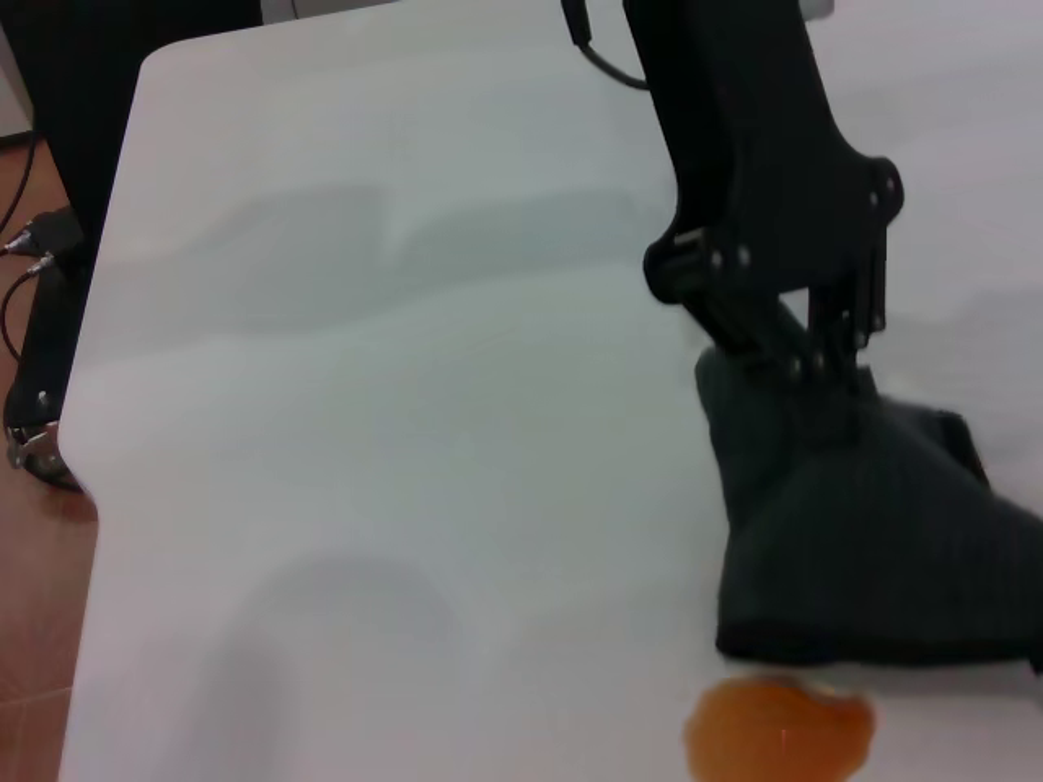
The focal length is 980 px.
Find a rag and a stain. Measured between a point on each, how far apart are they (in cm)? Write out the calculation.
Rag: at (864, 540), depth ≈ 29.0 cm
Stain: at (781, 735), depth ≈ 29.1 cm
Gap in the image plane ≈ 6.2 cm
Depth gap = 29.1 - 29.0 = 0.1 cm
Straight-line distance = √(gap in the image plane² + depth gap²) = √(6.2² + 0.1²) = 6.2 cm
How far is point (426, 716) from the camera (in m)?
0.305
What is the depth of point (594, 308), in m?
0.435
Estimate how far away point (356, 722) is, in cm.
30.5
